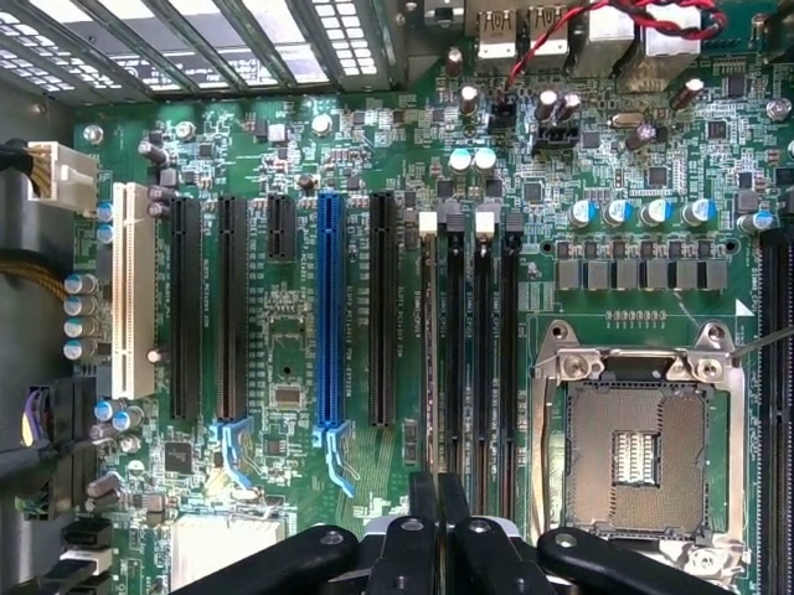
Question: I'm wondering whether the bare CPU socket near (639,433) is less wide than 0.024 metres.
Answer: No

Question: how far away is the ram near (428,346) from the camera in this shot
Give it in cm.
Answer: 18.9 centimetres

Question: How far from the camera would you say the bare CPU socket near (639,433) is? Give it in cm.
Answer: 18.3 centimetres

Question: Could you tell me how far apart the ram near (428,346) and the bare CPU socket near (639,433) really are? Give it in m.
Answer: 0.086 metres

